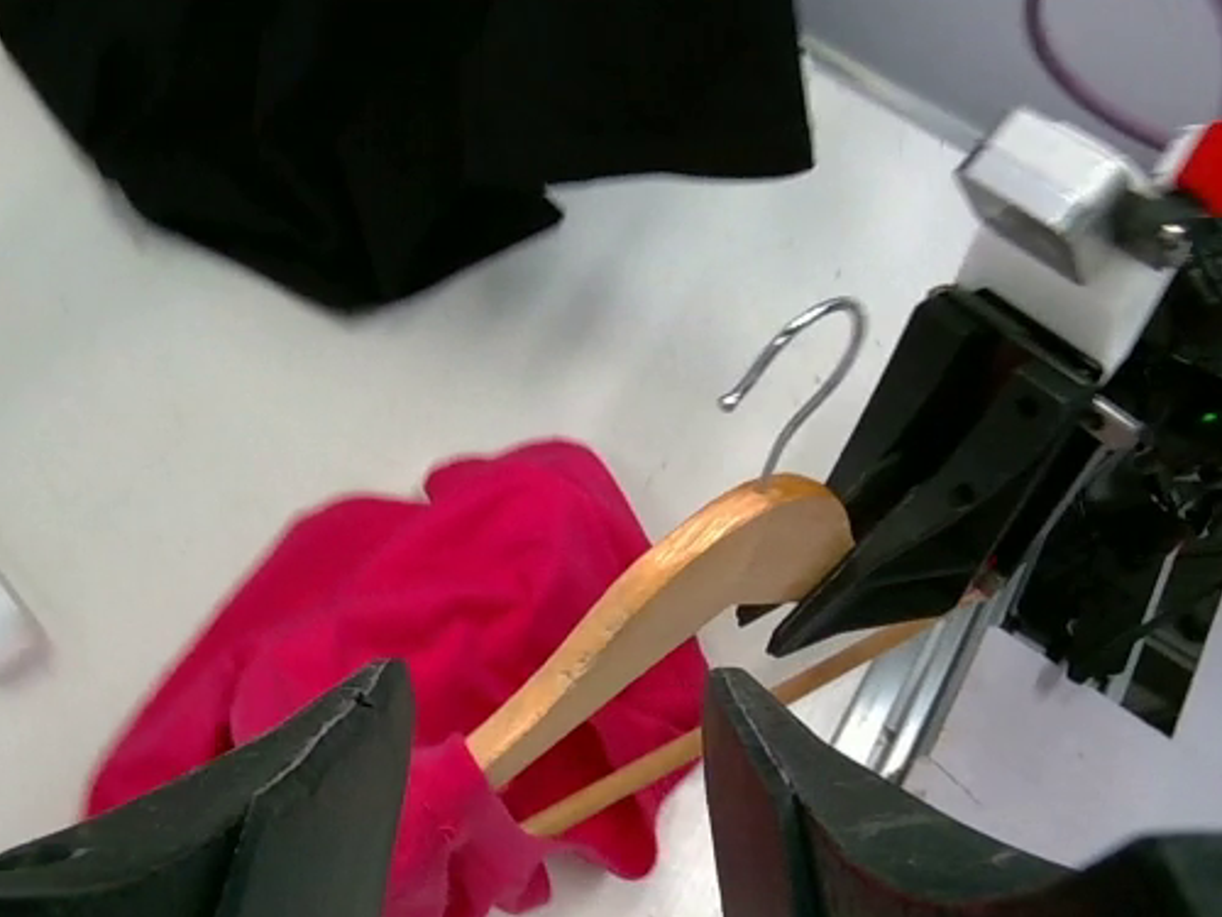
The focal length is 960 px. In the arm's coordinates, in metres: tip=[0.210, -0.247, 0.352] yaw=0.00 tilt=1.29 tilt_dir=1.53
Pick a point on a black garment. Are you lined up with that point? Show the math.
Black garment: pixel (358, 140)
Going straight down, the gripper lands at: (503, 820)
Offset right in the image ~ -0.085 m
Offset up in the image ~ 0.358 m
Image right, in the arm's axes = (cos(yaw), sin(yaw)) = (cos(0.00), sin(0.00)) = (1.000, 0.000)
Image up, in the arm's axes = (-sin(yaw), cos(yaw)) = (0.000, 1.000)
Move = offset right * image right + offset up * image up = -0.085 * (1.000, 0.000) + 0.358 * (0.000, 1.000) = (-0.085, 0.358) m
Goal = tip + move = (0.210, -0.247) + (-0.085, 0.358) = (0.125, 0.111) m
Distance to move = sqrt((-0.085)**2 + 0.358**2) = 0.368 m
Lined up (within 0.02 m)? 0.368 >= 0.02, so no
